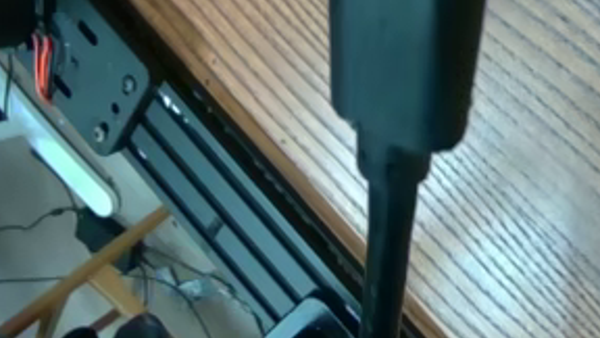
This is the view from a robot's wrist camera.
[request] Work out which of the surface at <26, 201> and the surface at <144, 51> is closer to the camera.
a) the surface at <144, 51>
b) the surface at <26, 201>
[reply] a
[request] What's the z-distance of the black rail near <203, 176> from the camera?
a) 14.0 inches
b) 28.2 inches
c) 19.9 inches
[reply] a
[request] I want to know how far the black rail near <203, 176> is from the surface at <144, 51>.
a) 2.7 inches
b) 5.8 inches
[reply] a
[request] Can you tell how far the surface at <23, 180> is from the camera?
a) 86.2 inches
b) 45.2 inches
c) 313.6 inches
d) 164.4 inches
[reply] a
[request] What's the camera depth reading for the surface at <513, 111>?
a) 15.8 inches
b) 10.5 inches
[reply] b
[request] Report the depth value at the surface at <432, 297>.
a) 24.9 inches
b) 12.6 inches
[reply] b
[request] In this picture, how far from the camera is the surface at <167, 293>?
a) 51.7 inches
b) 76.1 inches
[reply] b
